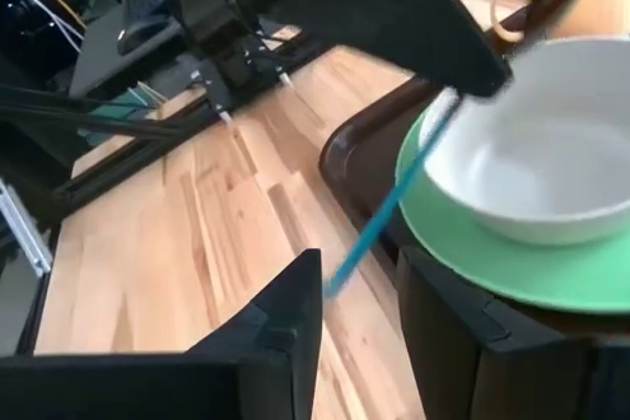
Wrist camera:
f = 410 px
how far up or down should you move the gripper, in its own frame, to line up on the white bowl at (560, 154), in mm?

down 29

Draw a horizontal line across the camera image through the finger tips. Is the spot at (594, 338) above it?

no

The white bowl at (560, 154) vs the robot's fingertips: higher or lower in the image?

higher

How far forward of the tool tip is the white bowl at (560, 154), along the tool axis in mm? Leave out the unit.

216

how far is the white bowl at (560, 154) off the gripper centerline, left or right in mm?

right 180

